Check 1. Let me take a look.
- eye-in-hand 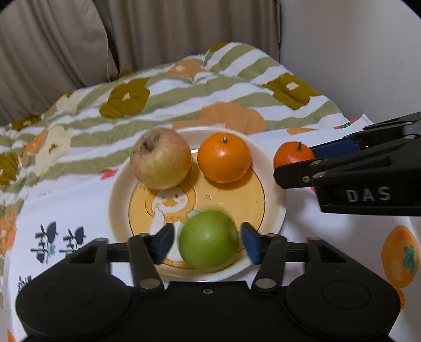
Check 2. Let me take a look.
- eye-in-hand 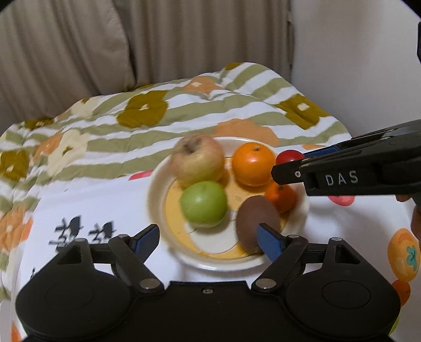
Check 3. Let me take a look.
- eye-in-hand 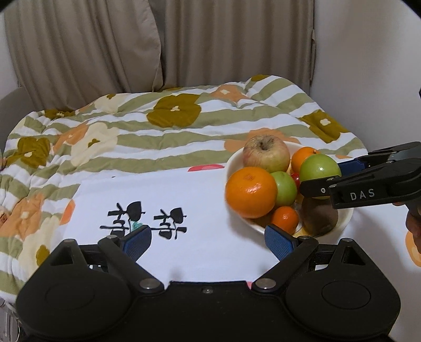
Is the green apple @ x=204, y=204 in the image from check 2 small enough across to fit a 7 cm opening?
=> Yes.
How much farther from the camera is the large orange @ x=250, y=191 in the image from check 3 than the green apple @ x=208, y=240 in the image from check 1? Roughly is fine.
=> 7 cm.
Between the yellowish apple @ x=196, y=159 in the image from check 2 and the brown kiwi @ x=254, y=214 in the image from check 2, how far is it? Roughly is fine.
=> Approx. 9 cm.
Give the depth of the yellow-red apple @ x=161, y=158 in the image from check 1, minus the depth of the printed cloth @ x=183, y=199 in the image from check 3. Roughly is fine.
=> -10 cm.
